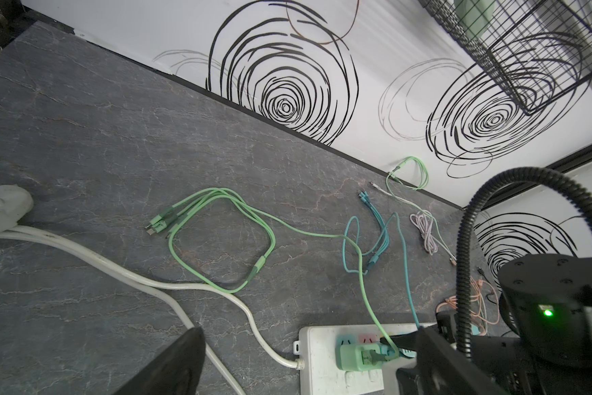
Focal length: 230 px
Hauling the green plug block at (477, 17) over to the white power strip at (327, 384), which side of the green plug block at (477, 17) is the trailing side, left or right? -> right
So that the arms' paths don't cross, which object should the left-hand arm in the image handle, the green plug block at (477, 17) or the white power strip at (327, 384)? -> the white power strip
